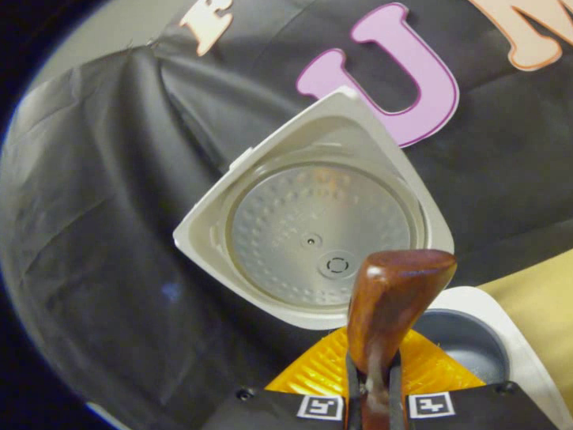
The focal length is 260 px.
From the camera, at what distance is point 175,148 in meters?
0.600

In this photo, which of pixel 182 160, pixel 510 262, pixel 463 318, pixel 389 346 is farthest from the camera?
pixel 182 160

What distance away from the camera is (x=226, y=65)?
1.766 feet

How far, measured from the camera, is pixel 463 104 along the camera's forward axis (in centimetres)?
30.6

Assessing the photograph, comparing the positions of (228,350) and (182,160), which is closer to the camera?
(228,350)

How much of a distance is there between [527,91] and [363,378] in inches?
18.93

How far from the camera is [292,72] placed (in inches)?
18.20

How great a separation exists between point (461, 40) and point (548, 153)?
27.4 cm

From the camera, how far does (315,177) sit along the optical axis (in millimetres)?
196

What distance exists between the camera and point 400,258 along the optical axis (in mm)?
72

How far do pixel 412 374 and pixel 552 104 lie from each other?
0.481 metres

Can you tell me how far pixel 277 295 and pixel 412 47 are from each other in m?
0.469

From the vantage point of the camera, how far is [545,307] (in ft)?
0.628

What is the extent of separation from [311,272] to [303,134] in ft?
0.473

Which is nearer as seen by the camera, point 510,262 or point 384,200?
point 384,200

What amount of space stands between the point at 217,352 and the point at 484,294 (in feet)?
1.723

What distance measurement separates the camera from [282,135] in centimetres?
18.0

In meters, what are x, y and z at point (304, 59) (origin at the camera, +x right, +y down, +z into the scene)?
(0.005, -0.357, 0.432)

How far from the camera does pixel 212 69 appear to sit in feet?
1.841

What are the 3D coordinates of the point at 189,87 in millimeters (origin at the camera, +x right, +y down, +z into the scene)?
(-312, -391, 596)

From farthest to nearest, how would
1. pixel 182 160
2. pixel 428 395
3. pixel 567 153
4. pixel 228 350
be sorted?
1. pixel 182 160
2. pixel 228 350
3. pixel 567 153
4. pixel 428 395

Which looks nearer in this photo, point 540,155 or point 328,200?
point 328,200

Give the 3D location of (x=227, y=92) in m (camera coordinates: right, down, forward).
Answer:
(-0.176, -0.337, 0.563)
